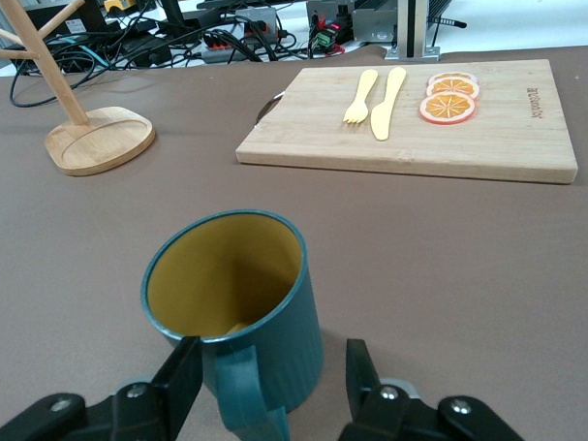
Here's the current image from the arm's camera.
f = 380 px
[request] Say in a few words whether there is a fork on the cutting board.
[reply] Yes, there is.
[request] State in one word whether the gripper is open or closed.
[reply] Open
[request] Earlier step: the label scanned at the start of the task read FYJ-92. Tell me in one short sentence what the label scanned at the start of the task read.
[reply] The label read FYJ-92.
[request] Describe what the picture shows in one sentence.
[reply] A blue-green mug with a yellowish inside stands on a brown table in front of a robot gripper, with a wooden stand, a cutting board holding a fork, a knife and citrus slices, and a tangle of cables behind it.
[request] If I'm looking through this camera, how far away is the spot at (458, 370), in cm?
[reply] Approx. 21.7 cm
